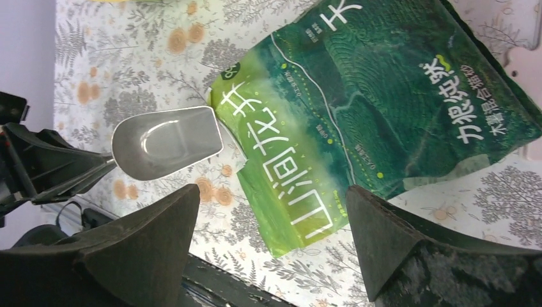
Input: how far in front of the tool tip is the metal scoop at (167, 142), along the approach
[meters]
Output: Approx. 0.162 m.
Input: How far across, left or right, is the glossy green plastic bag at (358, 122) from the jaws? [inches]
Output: My estimate is 2.9 in right.
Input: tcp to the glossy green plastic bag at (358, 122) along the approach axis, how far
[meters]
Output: Close to 0.096 m.
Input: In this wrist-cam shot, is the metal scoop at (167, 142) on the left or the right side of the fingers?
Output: From what I can see, left.
